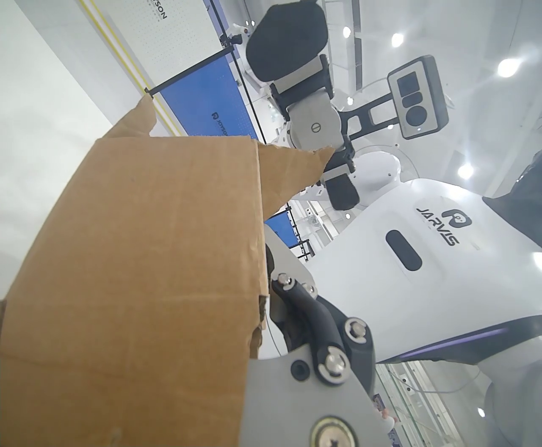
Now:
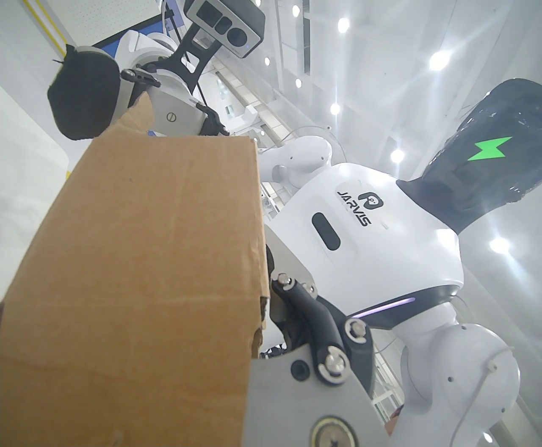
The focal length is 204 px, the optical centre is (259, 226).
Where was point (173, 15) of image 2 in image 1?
[234, 50]
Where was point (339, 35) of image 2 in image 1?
[393, 50]
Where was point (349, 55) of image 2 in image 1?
hidden
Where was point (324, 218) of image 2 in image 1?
[400, 236]
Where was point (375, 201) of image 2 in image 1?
[462, 219]
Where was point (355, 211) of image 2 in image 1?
[439, 230]
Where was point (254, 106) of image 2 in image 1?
hidden
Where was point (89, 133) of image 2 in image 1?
hidden
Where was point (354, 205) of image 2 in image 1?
[438, 222]
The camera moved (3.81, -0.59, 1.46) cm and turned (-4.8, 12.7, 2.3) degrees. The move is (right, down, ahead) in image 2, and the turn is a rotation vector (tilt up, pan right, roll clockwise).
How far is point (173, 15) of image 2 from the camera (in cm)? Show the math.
Match in image 1: (234, 50)
Lens distortion: too large to triangulate
Depth by eye ≈ 201.4 cm
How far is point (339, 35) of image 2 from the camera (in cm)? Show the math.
Match in image 1: (393, 50)
Lens distortion: too large to triangulate
Depth by eye ≈ 382.5 cm
